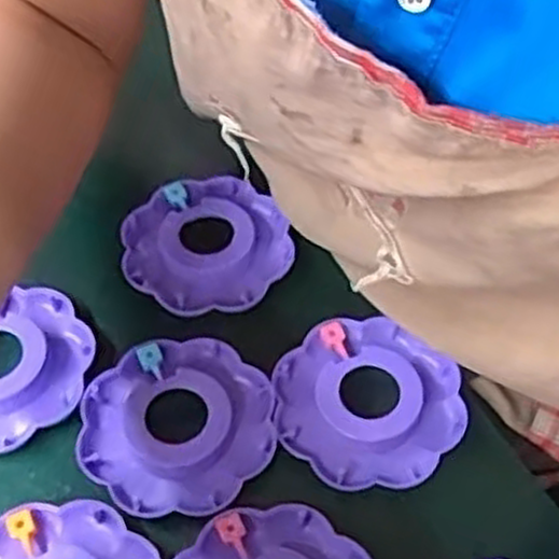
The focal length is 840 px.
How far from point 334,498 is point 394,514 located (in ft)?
0.092

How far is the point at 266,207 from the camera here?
17.73 inches

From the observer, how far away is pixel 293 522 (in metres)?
0.349

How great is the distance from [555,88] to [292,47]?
0.075 m

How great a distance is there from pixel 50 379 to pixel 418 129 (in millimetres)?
232

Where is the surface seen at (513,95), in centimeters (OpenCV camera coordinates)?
(6.7, -5.3, 24.0)

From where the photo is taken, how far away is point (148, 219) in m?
0.445

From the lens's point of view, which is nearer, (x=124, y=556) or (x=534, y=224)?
(x=534, y=224)

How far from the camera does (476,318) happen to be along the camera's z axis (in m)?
0.340

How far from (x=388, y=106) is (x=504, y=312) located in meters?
0.127

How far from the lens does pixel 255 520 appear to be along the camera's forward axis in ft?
1.147

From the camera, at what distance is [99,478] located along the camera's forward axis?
0.362m

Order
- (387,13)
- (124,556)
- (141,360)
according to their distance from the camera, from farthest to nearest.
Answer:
1. (141,360)
2. (124,556)
3. (387,13)

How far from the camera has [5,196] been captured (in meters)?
0.297

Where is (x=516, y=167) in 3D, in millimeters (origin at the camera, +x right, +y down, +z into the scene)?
(67, -32, 236)

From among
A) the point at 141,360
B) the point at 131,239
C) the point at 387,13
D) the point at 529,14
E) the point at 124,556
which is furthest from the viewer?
the point at 131,239

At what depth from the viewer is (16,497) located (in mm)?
365

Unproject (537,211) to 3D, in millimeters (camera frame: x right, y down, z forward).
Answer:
(75, -20, 243)

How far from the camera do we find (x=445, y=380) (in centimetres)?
38.9

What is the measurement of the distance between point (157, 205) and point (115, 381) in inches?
4.13

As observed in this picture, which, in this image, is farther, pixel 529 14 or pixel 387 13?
pixel 387 13

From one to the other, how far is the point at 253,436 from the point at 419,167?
0.540 feet

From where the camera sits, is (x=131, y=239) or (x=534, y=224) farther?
(x=131, y=239)
